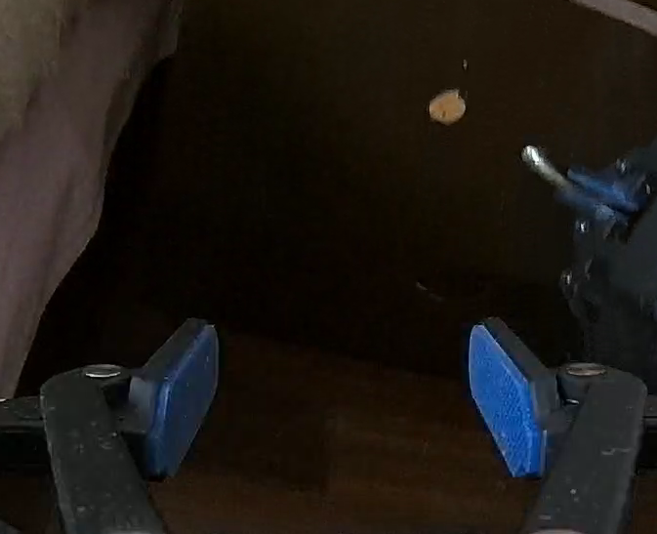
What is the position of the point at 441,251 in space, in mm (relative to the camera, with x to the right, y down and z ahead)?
(81, -11, 521)

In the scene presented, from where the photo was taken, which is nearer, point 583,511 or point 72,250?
point 583,511

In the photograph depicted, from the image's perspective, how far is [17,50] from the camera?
27.5 centimetres

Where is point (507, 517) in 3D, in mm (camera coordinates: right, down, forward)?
(157, 229, 620)

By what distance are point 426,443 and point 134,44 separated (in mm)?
417

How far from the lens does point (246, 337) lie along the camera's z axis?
2.143 feet

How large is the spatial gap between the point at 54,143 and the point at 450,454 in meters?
0.446

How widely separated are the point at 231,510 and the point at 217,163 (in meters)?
0.271

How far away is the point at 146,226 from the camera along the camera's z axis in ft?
1.817

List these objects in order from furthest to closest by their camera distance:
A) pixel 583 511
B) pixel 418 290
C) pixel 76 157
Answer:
pixel 418 290 → pixel 76 157 → pixel 583 511

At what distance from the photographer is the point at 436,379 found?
0.675 metres

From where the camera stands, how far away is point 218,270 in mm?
579

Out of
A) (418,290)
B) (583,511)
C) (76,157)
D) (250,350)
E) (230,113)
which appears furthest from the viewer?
(250,350)

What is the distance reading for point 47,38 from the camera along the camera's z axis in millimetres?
302

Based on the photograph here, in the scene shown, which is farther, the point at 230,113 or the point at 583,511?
the point at 230,113

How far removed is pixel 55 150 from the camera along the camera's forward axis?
13.80 inches

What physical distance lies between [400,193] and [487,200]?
0.189 ft

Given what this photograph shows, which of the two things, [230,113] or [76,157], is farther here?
[230,113]

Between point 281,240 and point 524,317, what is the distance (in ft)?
0.670

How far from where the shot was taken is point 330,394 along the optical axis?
64.3 centimetres

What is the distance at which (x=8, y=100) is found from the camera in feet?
0.902

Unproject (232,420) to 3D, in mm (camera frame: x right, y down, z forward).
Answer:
(-80, 130, 605)

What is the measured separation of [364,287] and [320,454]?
0.501 ft
